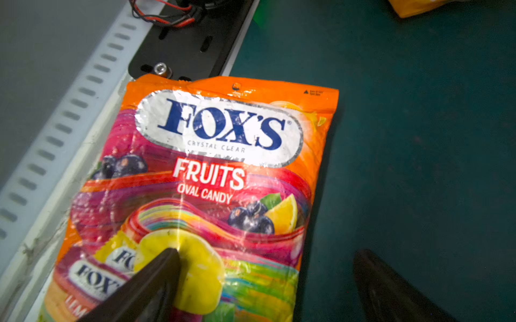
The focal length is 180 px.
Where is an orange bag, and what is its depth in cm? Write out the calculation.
Location: (201, 182)
Edges: (85, 183), (305, 230)
Span in the image = √((305 - 85)² + (230 - 183)²) = 225 px
Real span ≈ 12.3 cm
Depth = focal length × real span / span in the image = 180 × 12.3 / 225 = 9.8 cm
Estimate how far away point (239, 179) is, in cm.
9.7
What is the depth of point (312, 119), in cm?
10.7
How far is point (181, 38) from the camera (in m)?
0.153
